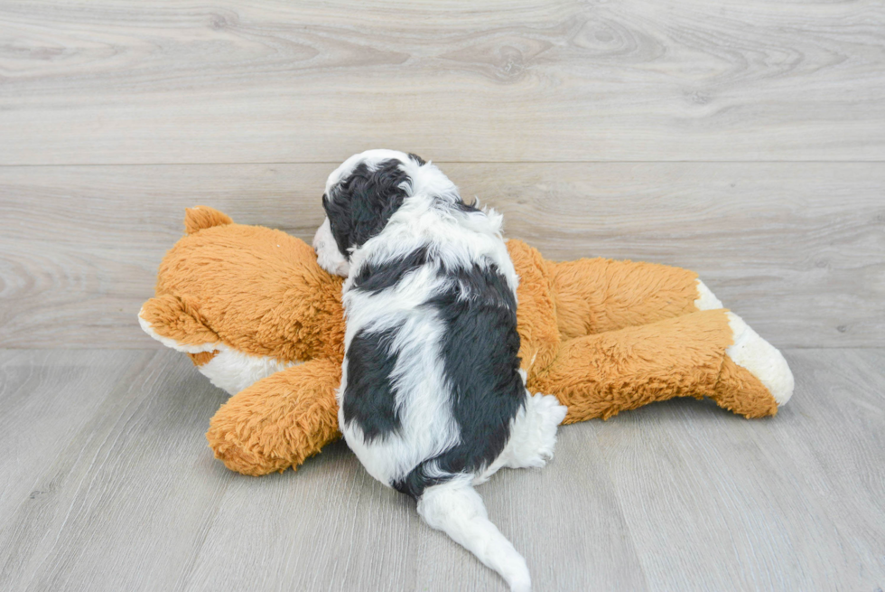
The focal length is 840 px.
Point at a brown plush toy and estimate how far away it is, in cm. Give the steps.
Pixel: (559, 333)
Opposite edges: (144, 328), (780, 355)
Size in pixels = sqrt((780 - 144)**2 + (355 - 328)**2) = 637 px
True size ~ 52.0 cm
Distance from the camera = focal length * true size / size in pixels = 840 * 52.0 / 637 = 68.6 cm
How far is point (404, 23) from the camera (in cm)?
71.9
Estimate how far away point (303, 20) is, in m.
0.719
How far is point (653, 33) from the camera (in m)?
0.724
